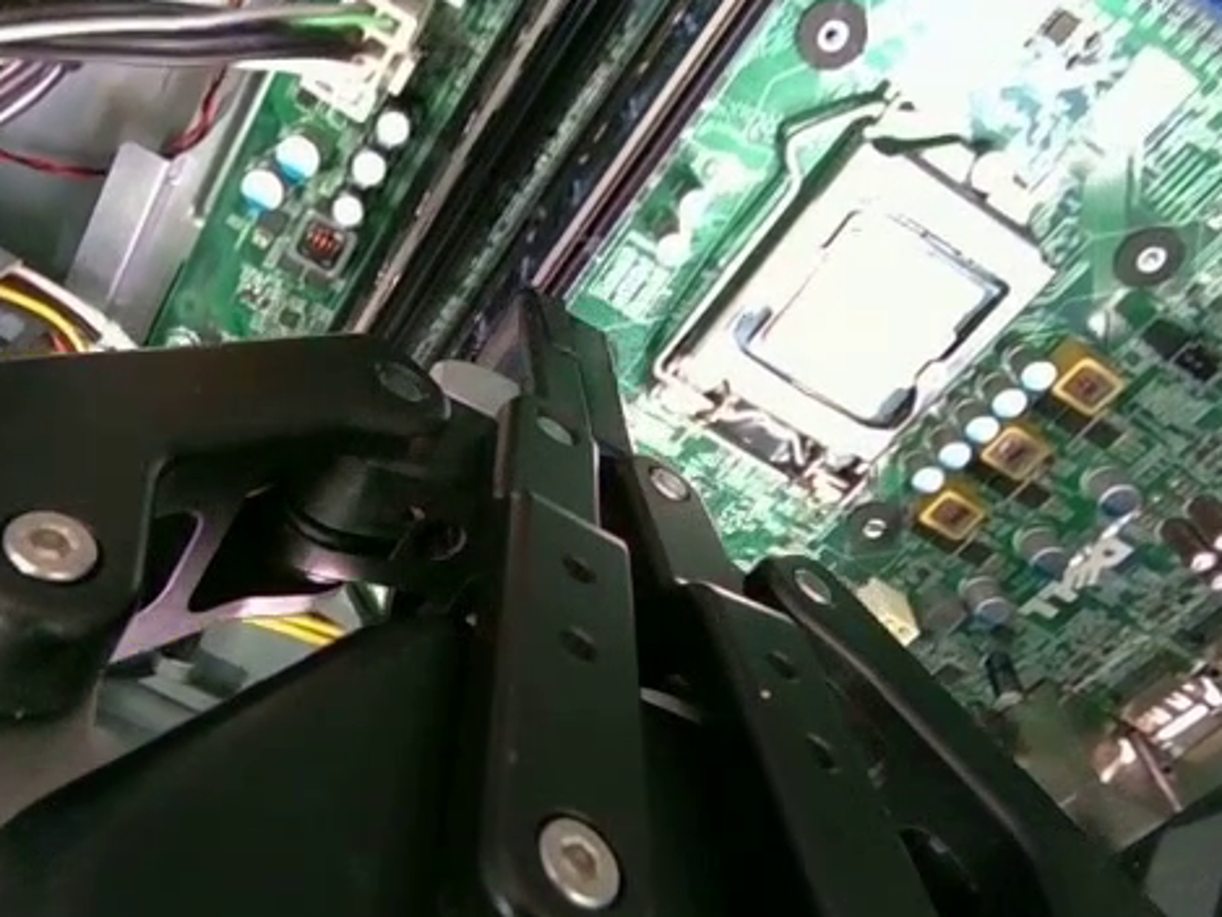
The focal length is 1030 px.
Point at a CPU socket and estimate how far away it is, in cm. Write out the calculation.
Pixel: (884, 280)
Edge pixels: (737, 444), (967, 188)
Span in the image = sqrt((967 - 737)^2 + (444 - 188)^2) = 344 px
Real span: about 6.6 cm
Depth = focal length * real span / span in the image = 1030 * 6.6 / 344 = 19.8 cm
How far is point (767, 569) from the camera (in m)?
0.122
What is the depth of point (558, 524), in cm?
9.8
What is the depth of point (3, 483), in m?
0.075
